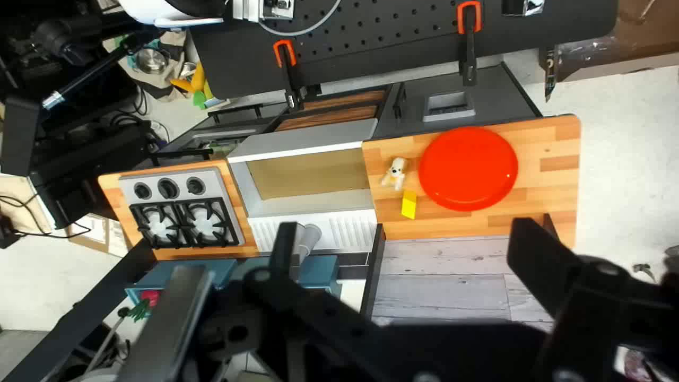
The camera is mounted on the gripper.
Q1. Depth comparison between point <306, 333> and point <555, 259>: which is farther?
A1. Point <555, 259>

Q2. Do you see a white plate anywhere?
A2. Nope

